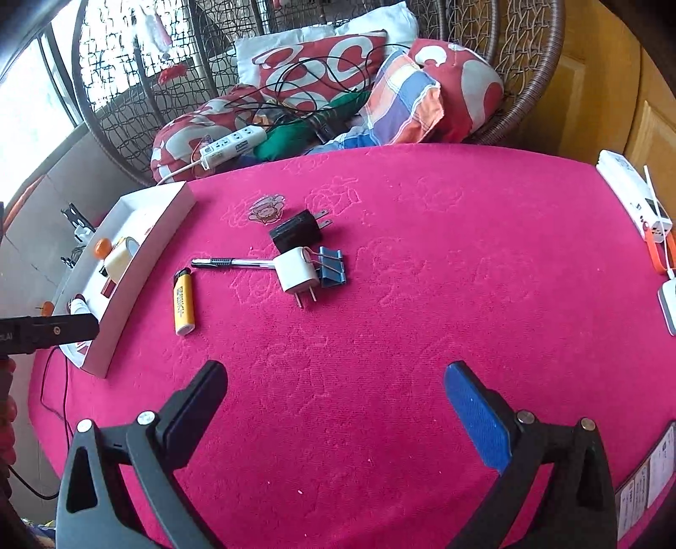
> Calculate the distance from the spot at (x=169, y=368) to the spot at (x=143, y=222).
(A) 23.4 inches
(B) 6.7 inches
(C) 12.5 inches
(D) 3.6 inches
(C) 12.5 inches
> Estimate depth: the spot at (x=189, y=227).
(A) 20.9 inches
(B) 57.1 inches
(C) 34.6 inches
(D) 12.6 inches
(D) 12.6 inches
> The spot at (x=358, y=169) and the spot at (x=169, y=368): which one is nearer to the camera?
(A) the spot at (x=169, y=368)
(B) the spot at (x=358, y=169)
(A) the spot at (x=169, y=368)
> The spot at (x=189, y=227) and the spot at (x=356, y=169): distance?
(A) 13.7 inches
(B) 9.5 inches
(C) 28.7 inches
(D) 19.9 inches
(B) 9.5 inches
